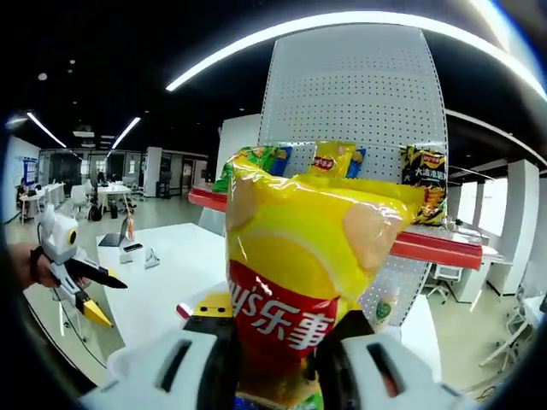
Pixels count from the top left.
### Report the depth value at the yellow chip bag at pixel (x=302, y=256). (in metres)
0.062m.

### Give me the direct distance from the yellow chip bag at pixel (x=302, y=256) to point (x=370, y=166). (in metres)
0.527m.

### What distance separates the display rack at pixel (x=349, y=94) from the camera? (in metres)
0.504m.

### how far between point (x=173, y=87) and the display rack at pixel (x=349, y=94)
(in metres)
2.461m.

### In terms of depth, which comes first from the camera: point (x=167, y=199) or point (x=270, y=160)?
Point (x=270, y=160).

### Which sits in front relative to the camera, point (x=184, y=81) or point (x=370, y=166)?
Point (x=370, y=166).

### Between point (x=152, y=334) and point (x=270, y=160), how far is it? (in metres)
0.792m.

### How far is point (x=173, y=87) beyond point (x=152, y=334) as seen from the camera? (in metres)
1.346m.

